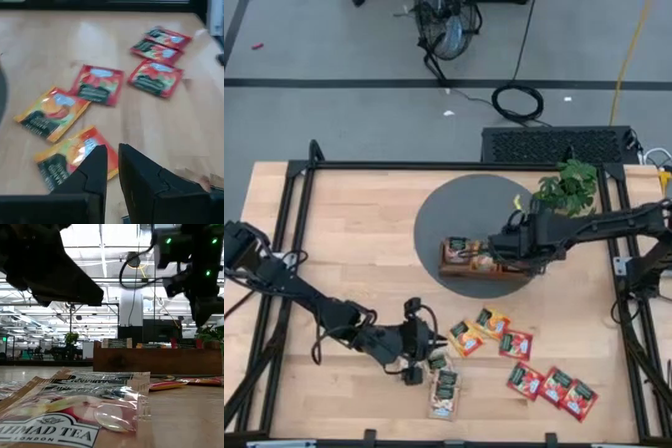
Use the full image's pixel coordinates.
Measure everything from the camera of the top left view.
Operator: How far to go forward till I'm level with the orange sachet at 68,155? Round it. Use a full sentence.
Robot: The forward offset of the orange sachet at 68,155 from the gripper's fingertips along the tool axis is 0.09 metres.
Operator: To aim straight at the orange sachet at 68,155, how far up or down in the gripper frame should the gripper travel? Round it. Use a full sentence.
Robot: In the wrist view, the vertical jog that puts the tool tip in line with the orange sachet at 68,155 is 0.06 metres down.
Operator: Which side of the fingers is the orange sachet at 68,155 on, and how far over? Round it. Use a full sentence.
Robot: The lateral shift required before the jaws line up with the orange sachet at 68,155 is 0.03 metres left.
